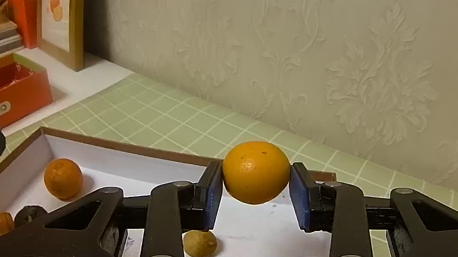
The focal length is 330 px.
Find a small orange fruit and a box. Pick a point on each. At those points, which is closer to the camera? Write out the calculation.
Small orange fruit: at (255, 167), depth ≈ 13.5 cm
Box: at (262, 231), depth ≈ 27.5 cm
Depths: 13.5 < 27.5
Answer: small orange fruit
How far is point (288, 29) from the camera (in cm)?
39.6
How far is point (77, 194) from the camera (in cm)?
28.8
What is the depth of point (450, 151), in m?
0.328
